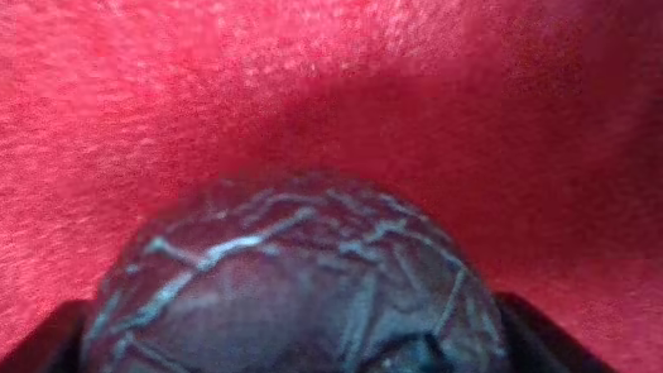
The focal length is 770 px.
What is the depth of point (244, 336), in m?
0.083
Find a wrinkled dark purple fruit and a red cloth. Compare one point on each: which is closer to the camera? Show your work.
Wrinkled dark purple fruit: pixel (297, 319), depth ≈ 8.4 cm
Red cloth: pixel (95, 32), depth ≈ 13.9 cm
Compare the depths: 8.4 < 13.9
Answer: wrinkled dark purple fruit
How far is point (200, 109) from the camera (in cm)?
14.4
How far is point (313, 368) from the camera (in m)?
0.083
